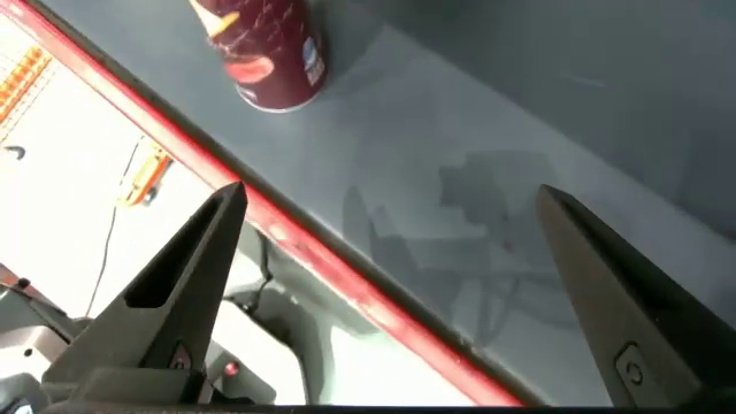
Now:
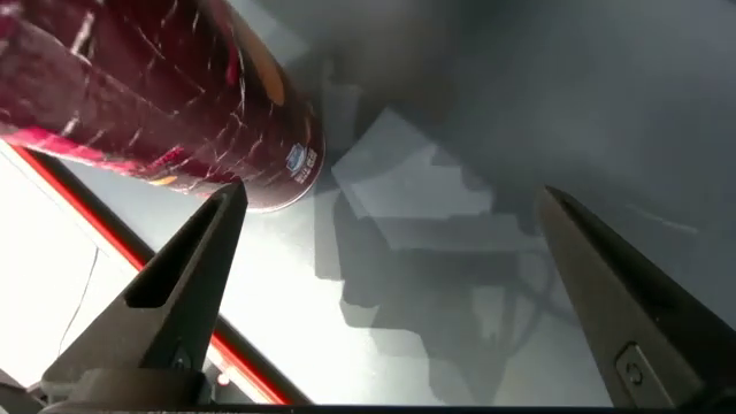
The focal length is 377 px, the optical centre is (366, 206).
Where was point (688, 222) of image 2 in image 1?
[596, 83]
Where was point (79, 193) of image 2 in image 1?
[130, 86]
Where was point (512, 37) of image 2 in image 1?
out of view
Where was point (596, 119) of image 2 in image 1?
[523, 15]
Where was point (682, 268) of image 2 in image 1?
[594, 115]
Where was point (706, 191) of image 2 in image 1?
[608, 61]
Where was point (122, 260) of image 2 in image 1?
[164, 131]
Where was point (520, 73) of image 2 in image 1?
out of view
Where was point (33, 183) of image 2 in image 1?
[93, 83]
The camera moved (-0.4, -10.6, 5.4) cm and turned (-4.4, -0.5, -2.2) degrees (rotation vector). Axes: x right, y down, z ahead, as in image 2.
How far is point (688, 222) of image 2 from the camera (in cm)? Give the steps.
Same point in image 1: (596, 83)
Lens distortion: small
Without the rotation = (596, 83) rotated by (4.4, 0.5, 2.2) degrees = (612, 59)
Shift in y = 59 - 222 = -163 px
Pixels from centre = 59 - 206 = -147 px
Depth = (focal length * move down - pixels from centre * move ahead) / shift = (377 * (-10.6) - (-147) * 5.4) / (-163) = (-3996.2 - (-793.8)) / (-163) = -3202.4 / (-163) = 19.6 cm
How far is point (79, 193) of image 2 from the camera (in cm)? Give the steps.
Same point in image 1: (130, 86)
Lens distortion: small
Without the rotation = (130, 86) rotated by (4.4, 0.5, 2.2) degrees = (133, 45)
Shift in y = 45 - 193 = -148 px
Pixels from centre = 45 - 206 = -161 px
Depth = (focal length * move down - pixels from centre * move ahead) / shift = (377 * (-10.6) - (-161) * 5.4) / (-148) = (-3996.2 - (-869.4)) / (-148) = -3126.8 / (-148) = 21.1 cm
